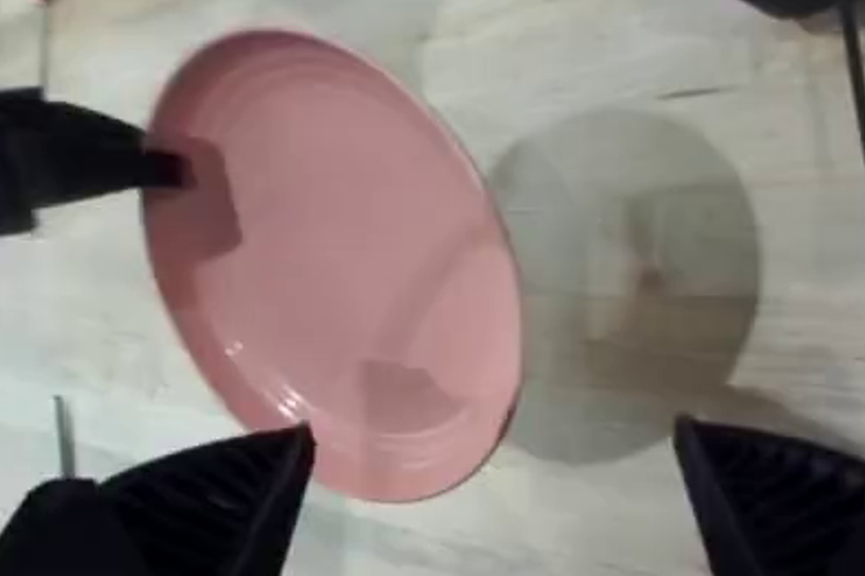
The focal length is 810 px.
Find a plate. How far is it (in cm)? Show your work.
Position in the image: (332, 257)
Edges: (223, 41), (447, 489)
Span in the image = sqrt((447 - 223)^2 + (489 - 41)^2) = 501 px
Real span: about 16.5 cm
Distance from the camera = focal length * real span / span in the image = 810 * 16.5 / 501 = 26.7 cm
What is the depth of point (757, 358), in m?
0.341
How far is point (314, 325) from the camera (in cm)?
31.6
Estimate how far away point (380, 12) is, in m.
0.485
